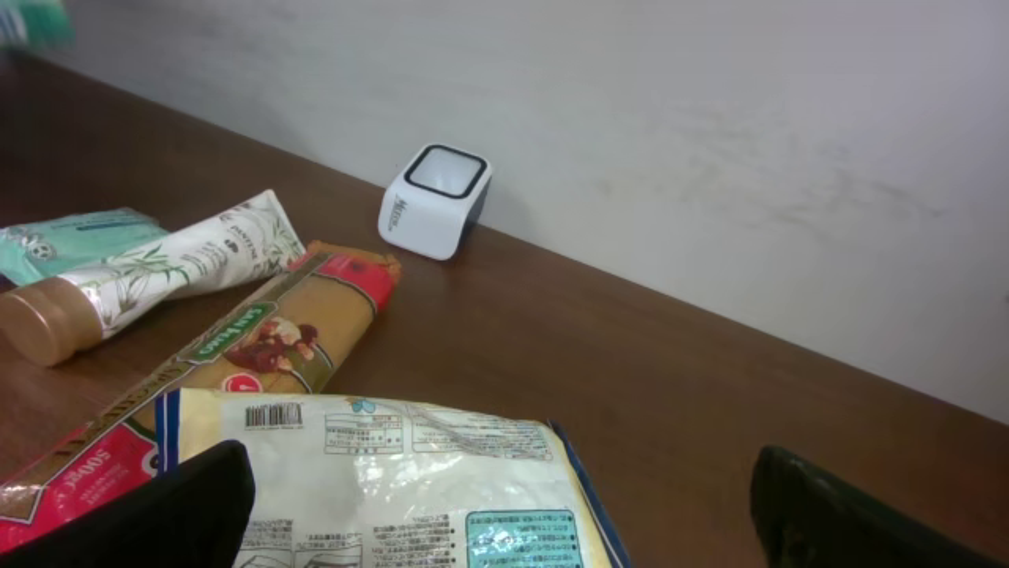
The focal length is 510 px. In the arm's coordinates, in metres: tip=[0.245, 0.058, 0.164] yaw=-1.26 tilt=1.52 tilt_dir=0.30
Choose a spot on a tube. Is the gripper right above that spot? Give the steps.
Tube: at (65, 313)
Where the gripper would land: below the image
Offset right in the image ≈ -0.227 m
Offset up in the image ≈ 0.182 m
Image right, in the arm's axes = (cos(yaw), sin(yaw)) = (cos(-1.26), sin(-1.26)) = (0.306, -0.952)
Image up, in the arm's axes = (-sin(yaw), cos(yaw)) = (0.952, 0.306)
Move = offset right × image right + offset up × image up = -0.227 × (0.306, -0.952) + 0.182 × (0.952, 0.306) = (0.104, 0.272) m
Goal = tip + move = (0.245, 0.058) + (0.104, 0.272) = (0.349, 0.330) m
Length of the move = √(0.104² + 0.272²) = 0.291 m
Lined up (within 0.02 m)? 0.291 ≥ 0.02, so no
